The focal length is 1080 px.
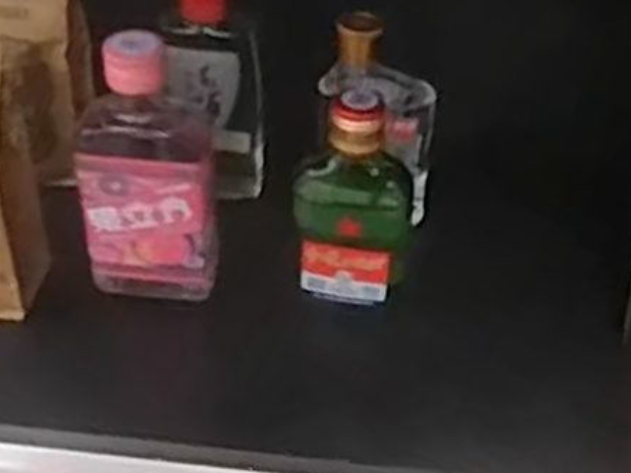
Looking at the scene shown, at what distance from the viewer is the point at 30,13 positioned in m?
0.63

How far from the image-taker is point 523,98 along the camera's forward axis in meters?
0.63

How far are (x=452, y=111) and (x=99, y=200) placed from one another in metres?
0.21

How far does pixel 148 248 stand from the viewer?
584 millimetres

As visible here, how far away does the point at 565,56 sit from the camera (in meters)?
0.62

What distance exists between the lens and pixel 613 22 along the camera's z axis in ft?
2.00

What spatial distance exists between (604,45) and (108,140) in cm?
28.0

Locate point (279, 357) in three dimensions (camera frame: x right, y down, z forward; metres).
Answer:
(-0.022, 0.075, 0.668)

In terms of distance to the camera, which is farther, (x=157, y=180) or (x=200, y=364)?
(x=200, y=364)

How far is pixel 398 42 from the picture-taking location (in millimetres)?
644

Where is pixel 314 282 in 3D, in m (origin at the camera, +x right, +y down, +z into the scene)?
(0.000, 0.026, 0.594)

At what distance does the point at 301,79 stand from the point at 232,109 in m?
0.05

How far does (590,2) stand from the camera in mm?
612

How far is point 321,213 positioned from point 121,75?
0.12 meters

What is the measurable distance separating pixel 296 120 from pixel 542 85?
15.0cm

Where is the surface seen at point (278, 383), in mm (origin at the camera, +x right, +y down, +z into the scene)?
(-23, 91, 667)

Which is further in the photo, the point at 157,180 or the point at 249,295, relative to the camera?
the point at 249,295

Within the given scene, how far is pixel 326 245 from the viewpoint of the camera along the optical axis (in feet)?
1.89

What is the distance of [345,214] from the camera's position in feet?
1.86

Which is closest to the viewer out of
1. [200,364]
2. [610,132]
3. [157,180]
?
[157,180]

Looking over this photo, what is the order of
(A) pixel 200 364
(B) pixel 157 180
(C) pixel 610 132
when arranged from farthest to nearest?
1. (A) pixel 200 364
2. (C) pixel 610 132
3. (B) pixel 157 180

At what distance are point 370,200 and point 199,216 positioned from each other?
90 millimetres
